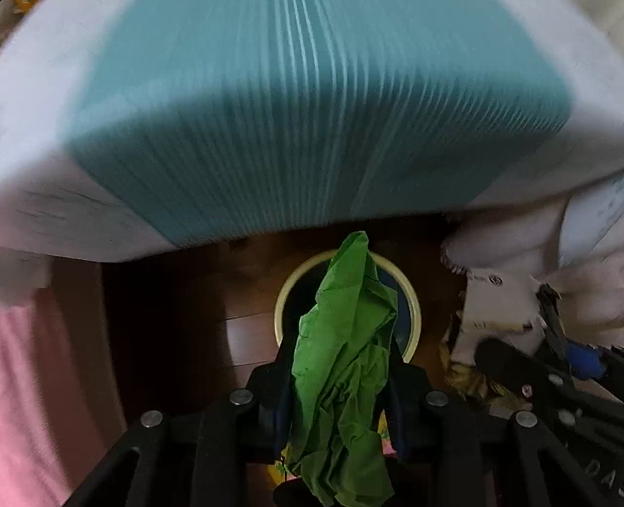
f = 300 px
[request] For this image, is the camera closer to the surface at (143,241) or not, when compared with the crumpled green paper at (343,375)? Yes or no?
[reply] no
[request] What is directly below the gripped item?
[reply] a round bin with a pale rim
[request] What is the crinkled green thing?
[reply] a crumpled wrapper or sheet
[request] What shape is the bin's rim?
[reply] round
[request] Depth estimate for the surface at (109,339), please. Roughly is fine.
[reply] roughly 43 cm
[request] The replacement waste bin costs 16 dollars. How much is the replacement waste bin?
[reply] The replacement waste bin costs 16 dollars.
